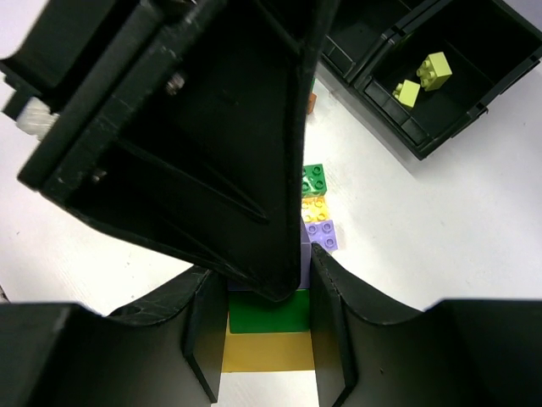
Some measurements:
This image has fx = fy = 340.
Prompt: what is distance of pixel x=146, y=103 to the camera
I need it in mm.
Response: 64 mm.

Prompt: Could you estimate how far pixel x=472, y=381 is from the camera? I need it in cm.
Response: 3.2 cm.

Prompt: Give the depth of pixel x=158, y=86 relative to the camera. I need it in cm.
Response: 6.3 cm.

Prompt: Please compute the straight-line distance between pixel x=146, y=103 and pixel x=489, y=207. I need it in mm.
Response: 428 mm.

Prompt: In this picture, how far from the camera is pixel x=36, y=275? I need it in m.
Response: 0.358 m.

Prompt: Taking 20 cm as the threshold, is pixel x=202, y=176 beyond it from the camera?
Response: No.

